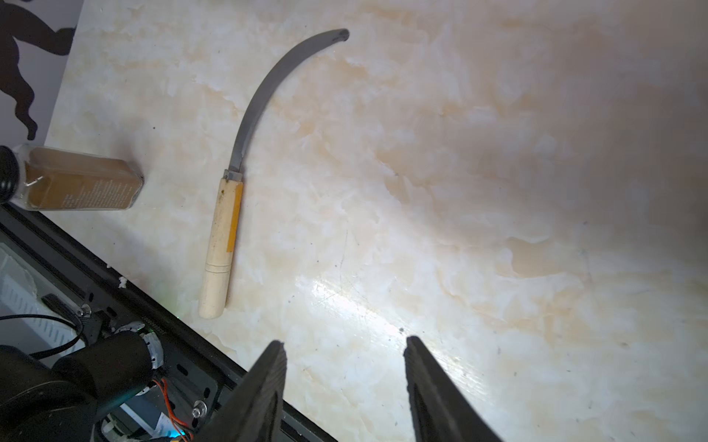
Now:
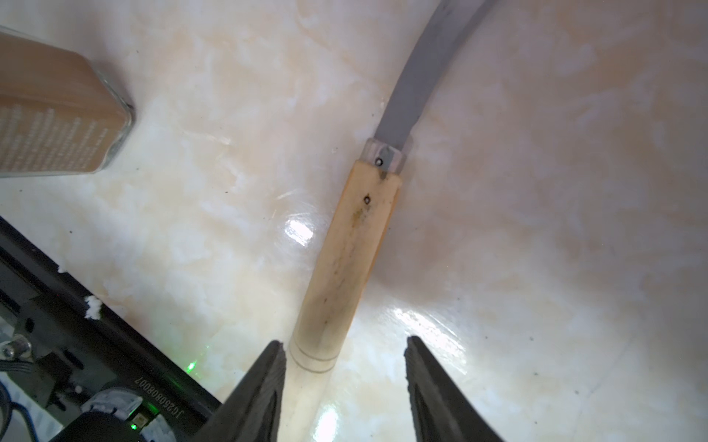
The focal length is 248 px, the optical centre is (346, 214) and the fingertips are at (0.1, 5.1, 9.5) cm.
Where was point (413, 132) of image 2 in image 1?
[245, 163]
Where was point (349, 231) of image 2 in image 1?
[218, 205]
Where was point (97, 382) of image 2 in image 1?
[123, 321]
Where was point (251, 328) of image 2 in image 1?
[196, 272]
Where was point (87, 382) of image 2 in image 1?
[118, 323]
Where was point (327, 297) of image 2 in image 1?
[213, 235]
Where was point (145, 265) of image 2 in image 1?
[148, 252]
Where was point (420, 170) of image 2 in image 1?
[253, 178]
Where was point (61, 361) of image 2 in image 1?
[105, 314]
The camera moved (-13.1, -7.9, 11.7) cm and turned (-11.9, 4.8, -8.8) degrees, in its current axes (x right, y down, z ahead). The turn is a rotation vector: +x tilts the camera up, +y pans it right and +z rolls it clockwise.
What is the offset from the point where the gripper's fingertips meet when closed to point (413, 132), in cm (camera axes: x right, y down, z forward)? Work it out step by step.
Same point in image 1: (245, 163)
Lens distortion: small
Corrected for the turn = (245, 163) rotated by (11.9, -4.8, 8.8) degrees = (225, 84)
Shift in x = 225 - 413 = -188 px
Pixels from centre = 225 - 346 = -121 px
Depth = (focal length * move right - pixels from centre * move ahead) / shift = (248 * (-13.1) - (-121) * 11.7) / (-188) = (-3248.8 - (-1415.7)) / (-188) = -1833.1 / (-188) = 9.8 cm
Right of the camera ~ 2.6 cm
Down from the camera ~ -3.0 cm
From the fingertips = (right, down, depth) - fingertips = (2.6, -3.0, 9.8) - (0.1, 5.1, 9.5) = (2.5, -8.1, 0.3) cm
Would the fingertips close on that exact spot? no
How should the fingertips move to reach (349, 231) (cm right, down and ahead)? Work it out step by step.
Same point in image 1: (218, 205)
Lens distortion: small
Corrected for the turn = (218, 205) rotated by (11.9, -4.8, 8.8) degrees = (192, 127)
Shift in x = 192 - 349 = -157 px
Pixels from centre = 192 - 346 = -154 px
Depth = (focal length * move right - pixels from centre * move ahead) / shift = (248 * (-13.1) - (-154) * 11.7) / (-157) = (-3248.8 - (-1801.8)) / (-157) = -1447 / (-157) = 9.2 cm
Right of the camera = (x - centre x) * depth / focal length = (349 - 346) * 9.2 / 248 = 0.1 cm
Down from the camera = (y - centre y) * depth / focal length = (231 - 214) * 9.2 / 248 = 0.6 cm
From the fingertips = (right, down, depth) - fingertips = (0.1, 0.6, 9.2) - (0.1, 5.1, 9.5) = (0.0, -4.5, -0.3) cm
Would the fingertips close on that exact spot? no
